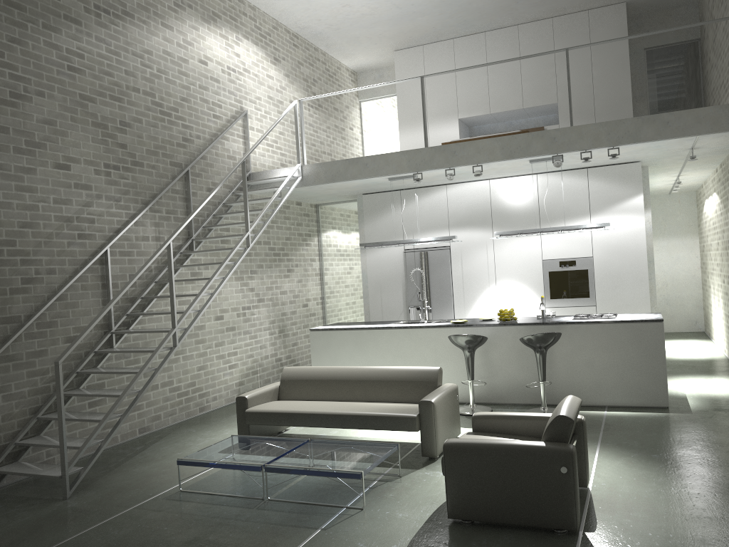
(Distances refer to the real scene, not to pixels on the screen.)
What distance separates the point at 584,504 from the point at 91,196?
18.2ft

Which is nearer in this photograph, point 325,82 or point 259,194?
point 259,194

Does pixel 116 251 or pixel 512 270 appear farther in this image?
pixel 512 270

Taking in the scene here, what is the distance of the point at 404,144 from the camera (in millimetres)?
12299

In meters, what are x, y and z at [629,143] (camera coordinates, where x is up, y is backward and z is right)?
(1.52, -7.37, 3.09)

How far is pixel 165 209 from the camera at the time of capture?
776 cm

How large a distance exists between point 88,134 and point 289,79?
15.7ft

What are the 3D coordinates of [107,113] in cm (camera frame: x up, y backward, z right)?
(177, -698, -285)

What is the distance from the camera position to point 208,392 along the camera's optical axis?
8.31 metres

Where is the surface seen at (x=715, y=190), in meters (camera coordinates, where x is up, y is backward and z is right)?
(1.34, -10.21, 5.68)

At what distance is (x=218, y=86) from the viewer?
8923 mm

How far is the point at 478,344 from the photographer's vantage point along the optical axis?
7.20m

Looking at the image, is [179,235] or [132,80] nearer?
[132,80]

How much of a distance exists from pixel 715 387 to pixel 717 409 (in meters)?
1.30

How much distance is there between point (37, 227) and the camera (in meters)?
6.08

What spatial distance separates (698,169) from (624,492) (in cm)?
717

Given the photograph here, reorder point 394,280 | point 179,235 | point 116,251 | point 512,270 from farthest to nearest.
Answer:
point 394,280 > point 512,270 > point 179,235 > point 116,251

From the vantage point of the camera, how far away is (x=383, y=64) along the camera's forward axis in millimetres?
13107

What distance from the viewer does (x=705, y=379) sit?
8.39 metres

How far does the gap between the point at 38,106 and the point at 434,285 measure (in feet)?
19.5

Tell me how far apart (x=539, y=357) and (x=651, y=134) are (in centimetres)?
290

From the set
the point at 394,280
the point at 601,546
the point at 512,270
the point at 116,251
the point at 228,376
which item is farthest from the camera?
the point at 394,280

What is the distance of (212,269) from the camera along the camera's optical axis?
28.0 ft
